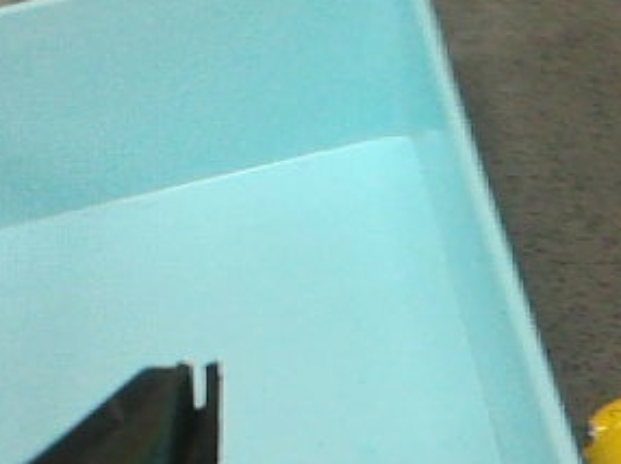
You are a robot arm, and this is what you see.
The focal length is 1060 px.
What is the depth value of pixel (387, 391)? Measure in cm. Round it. roughly 37 centimetres
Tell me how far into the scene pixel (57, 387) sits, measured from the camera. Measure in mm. roughly 414 millimetres
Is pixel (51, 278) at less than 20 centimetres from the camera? no
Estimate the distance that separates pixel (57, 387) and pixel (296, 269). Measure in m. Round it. roughly 0.10 metres
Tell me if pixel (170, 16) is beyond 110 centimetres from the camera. no
